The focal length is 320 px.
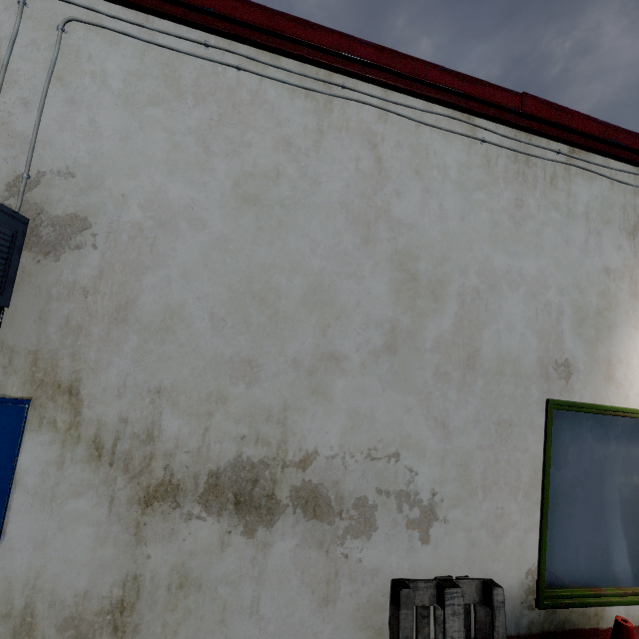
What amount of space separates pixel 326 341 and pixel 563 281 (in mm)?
2163

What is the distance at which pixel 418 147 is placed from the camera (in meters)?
2.55

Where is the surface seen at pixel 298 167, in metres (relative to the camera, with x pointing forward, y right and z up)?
(2.32, -0.16, 1.11)

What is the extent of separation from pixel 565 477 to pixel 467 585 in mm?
1209

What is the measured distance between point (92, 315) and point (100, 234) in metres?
0.51

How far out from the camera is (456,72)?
8.46 feet

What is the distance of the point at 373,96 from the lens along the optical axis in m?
2.48

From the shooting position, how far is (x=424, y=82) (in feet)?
8.25

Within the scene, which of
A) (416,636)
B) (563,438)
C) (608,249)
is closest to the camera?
(416,636)

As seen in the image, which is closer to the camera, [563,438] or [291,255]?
[291,255]

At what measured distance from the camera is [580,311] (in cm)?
277

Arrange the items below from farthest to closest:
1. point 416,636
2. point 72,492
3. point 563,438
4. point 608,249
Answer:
point 608,249 > point 563,438 > point 416,636 > point 72,492

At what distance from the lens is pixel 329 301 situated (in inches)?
90.3

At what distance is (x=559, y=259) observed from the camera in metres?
2.76

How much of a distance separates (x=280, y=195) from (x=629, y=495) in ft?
12.7

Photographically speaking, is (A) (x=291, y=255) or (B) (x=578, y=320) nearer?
(A) (x=291, y=255)

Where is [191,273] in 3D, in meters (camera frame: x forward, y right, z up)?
(2.11, -0.85, 0.31)

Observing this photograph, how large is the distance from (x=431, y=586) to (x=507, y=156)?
3403 mm

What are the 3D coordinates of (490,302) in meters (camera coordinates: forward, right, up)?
(2.58, 1.38, 0.14)

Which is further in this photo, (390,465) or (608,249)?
(608,249)

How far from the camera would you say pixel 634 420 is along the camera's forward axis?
287 centimetres

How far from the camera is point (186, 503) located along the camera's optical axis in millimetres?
1995

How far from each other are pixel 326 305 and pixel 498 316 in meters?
1.43
